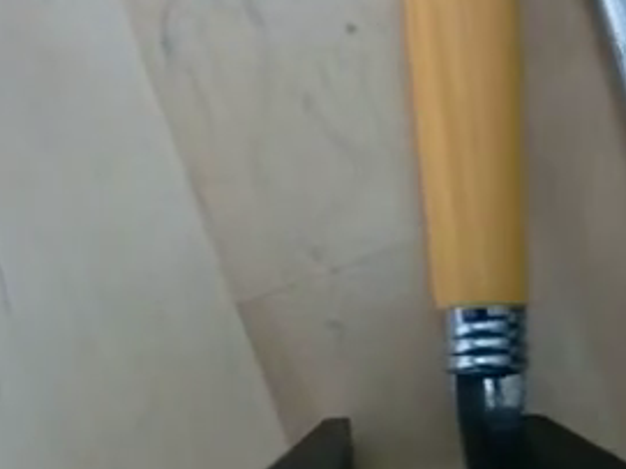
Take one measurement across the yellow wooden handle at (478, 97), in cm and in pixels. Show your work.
Actual size ≈ 1.4 cm
Edge pixels: (415, 101), (521, 96)
Apparent size = sqrt((521 - 415)^2 + (101 - 96)^2) = 106 px
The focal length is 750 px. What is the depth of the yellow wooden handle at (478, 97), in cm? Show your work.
Distance from the camera = focal length * actual size / apparent size = 750 * 1.4 / 106 = 9.9 cm
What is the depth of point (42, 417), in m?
0.10
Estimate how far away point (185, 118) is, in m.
0.11
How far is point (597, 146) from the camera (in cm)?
11.1
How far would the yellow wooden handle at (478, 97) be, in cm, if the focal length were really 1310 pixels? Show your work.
Distance from the camera = focal length * actual size / apparent size = 1310 * 1.4 / 106 = 17.3 cm
